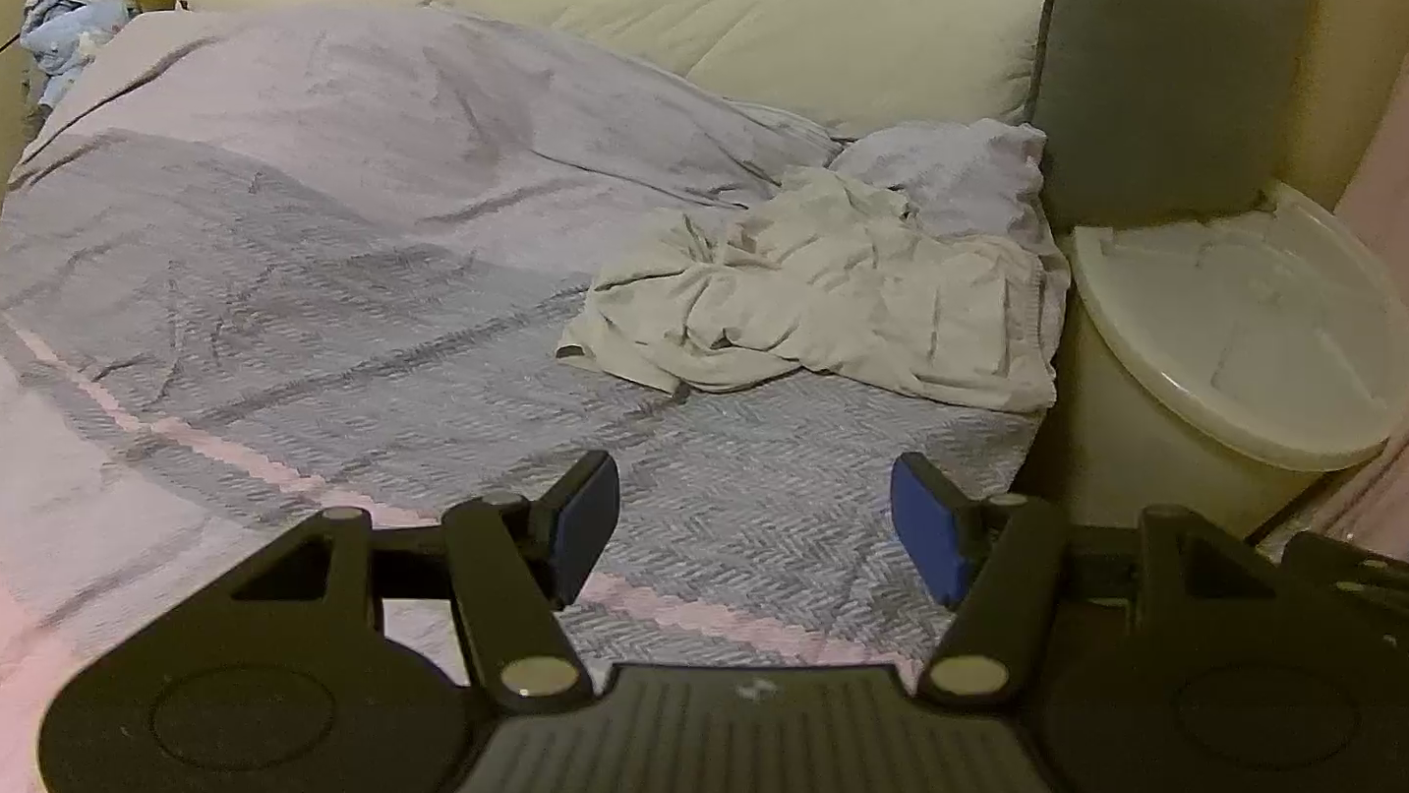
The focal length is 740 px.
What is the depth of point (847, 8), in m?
0.74
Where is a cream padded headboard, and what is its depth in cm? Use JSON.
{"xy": [854, 30], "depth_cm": 74.7}
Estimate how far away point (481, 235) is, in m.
0.69
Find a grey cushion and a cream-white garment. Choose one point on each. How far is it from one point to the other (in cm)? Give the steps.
Grey cushion: pixel (1176, 8), depth ≈ 60.0 cm
Cream-white garment: pixel (827, 274), depth ≈ 63.7 cm
Gap in the image plane ≈ 44.4 cm
Depth gap = 63.7 - 60.0 = 3.7 cm
Total distance = sqrt(gap in the image plane^2 + depth gap^2) = sqrt(44.4^2 + 3.7^2) = 44.6 cm
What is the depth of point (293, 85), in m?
0.69
